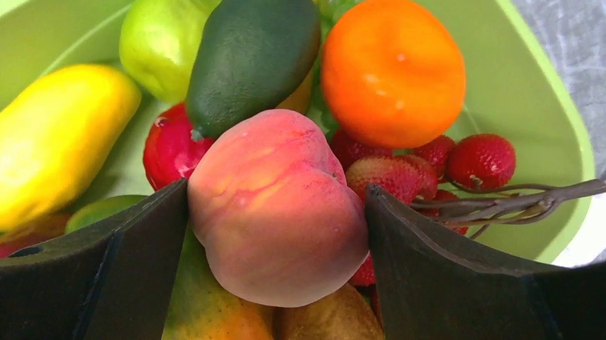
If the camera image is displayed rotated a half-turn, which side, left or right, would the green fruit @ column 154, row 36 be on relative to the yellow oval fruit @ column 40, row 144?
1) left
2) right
1)
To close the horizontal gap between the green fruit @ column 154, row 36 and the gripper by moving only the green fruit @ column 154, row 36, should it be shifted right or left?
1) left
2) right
2)
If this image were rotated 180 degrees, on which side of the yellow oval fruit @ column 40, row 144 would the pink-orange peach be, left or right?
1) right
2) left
2)
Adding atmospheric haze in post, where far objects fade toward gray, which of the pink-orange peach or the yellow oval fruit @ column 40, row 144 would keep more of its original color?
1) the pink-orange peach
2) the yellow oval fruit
1)
